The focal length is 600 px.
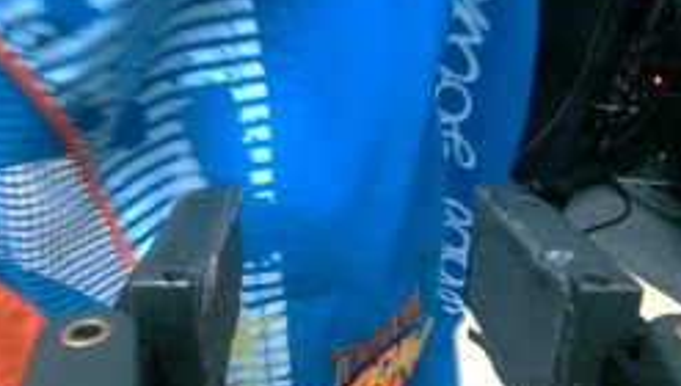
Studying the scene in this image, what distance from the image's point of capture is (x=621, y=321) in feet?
0.250

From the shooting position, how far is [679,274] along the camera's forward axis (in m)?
1.651

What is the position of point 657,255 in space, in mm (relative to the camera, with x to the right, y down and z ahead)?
(872, 173, 1714)

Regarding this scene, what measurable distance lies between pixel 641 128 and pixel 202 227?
213.2 cm

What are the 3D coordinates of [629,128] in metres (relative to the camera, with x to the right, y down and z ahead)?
(0.899, -0.201, 1.941)

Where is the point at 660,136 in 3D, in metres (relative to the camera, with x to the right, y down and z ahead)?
(1.044, -0.184, 2.043)

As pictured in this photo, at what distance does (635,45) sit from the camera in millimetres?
1865

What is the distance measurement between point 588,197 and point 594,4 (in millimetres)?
724

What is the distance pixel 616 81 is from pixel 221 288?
1.949 m

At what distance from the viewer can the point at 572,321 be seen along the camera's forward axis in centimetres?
7.6

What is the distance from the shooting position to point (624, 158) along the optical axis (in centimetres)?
202.2

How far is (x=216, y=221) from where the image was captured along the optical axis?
0.087m

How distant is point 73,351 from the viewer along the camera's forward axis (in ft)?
0.209

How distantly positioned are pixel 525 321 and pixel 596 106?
6.018 feet

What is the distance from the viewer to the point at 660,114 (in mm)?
1980

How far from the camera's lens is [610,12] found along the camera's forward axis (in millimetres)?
1409
